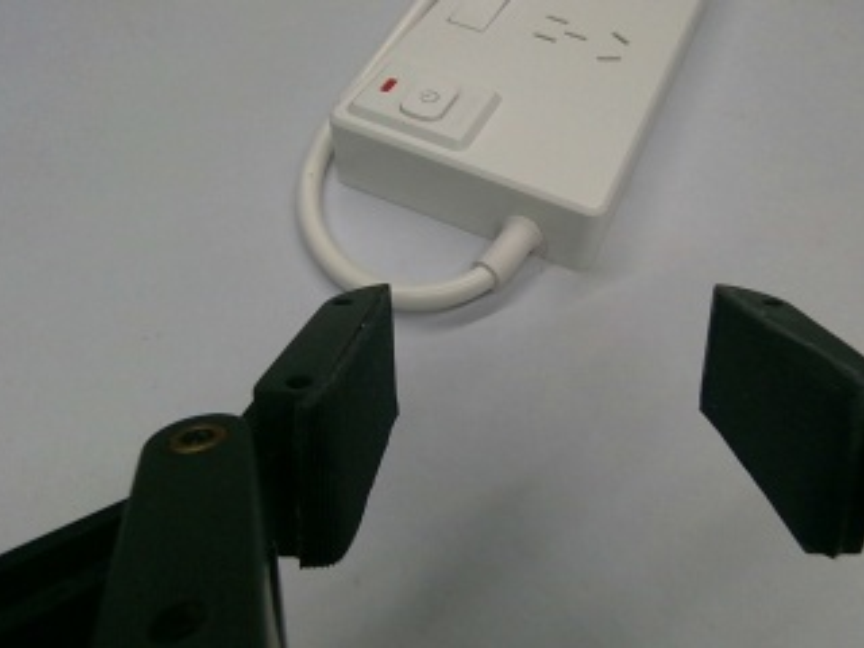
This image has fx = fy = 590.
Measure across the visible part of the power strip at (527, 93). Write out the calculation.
True size: about 8.6 cm
Opposite edges: (397, 43), (641, 137)
Size in pixels = sqrt((641 - 397)^2 + (137 - 43)^2) = 261 px
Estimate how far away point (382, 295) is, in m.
0.100
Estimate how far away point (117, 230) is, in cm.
17.4
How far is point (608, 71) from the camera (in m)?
0.194
